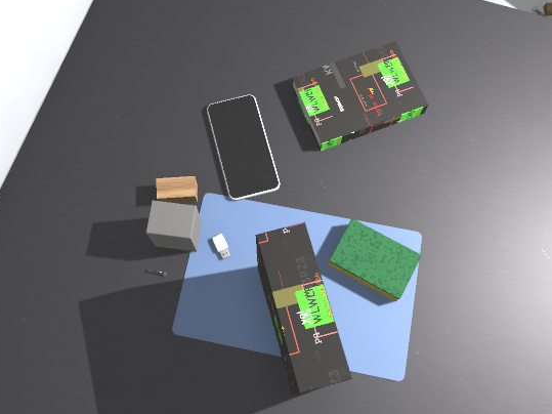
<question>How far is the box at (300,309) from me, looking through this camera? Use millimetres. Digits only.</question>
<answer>667</answer>
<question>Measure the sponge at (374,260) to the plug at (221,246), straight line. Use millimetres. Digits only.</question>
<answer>214</answer>
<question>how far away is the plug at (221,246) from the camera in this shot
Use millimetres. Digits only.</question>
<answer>878</answer>
